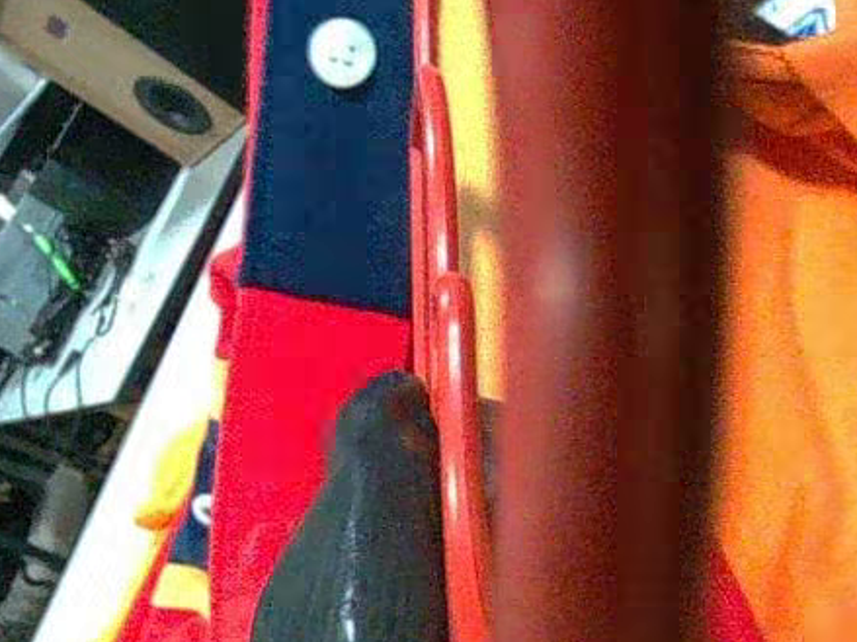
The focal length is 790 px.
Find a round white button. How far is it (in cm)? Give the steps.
Pixel: (330, 41)
Edges: (307, 53), (375, 53)
Size in the image = 375 − 307 = 68 px
True size ≈ 1.1 cm
Depth = focal length × true size / size in the image = 790 × 1.1 / 68 = 12.8 cm
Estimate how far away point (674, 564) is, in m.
0.056
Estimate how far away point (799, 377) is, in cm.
15.0
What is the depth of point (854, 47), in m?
0.151
